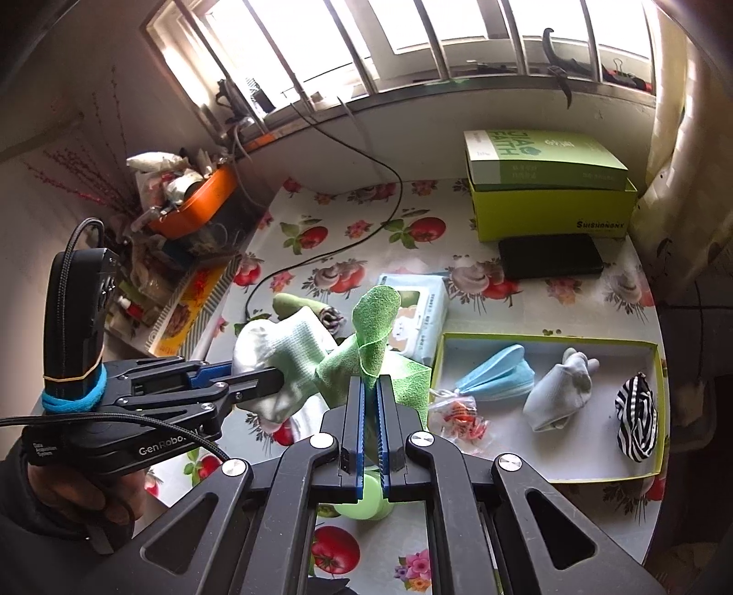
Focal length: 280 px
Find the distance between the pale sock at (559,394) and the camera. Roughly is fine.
Somewhere near 21 cm.
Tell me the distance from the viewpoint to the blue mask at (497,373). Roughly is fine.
Roughly 27 cm from the viewpoint.
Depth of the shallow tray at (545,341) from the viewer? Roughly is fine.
Somewhere near 26 cm.
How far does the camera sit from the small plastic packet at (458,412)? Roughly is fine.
Roughly 25 cm.
